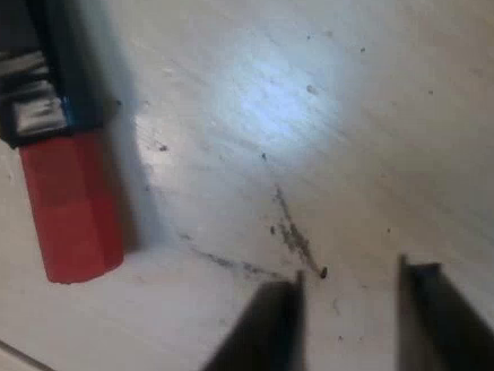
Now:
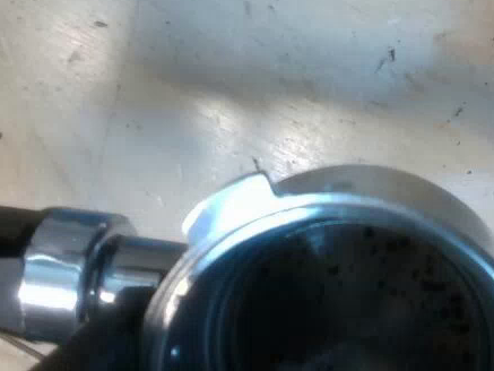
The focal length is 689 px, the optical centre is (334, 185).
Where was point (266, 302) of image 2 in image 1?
out of view
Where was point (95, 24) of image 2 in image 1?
out of view
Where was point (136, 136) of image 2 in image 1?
out of view
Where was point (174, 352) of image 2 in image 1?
out of view
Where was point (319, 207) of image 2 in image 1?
out of view
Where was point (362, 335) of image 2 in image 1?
out of view
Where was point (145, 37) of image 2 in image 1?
out of view
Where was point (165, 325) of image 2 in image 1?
out of view
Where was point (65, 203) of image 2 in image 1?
out of view
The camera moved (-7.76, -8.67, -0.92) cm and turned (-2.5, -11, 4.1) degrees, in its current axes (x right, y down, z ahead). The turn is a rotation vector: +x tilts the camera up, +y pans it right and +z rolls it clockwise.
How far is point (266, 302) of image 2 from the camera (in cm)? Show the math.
Same point in image 1: out of view, so can't triangulate
Depth by eye ≈ 11.8 cm
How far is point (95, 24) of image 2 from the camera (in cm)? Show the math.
Same point in image 1: out of view, so can't triangulate
Depth by eye ≈ 26.1 cm
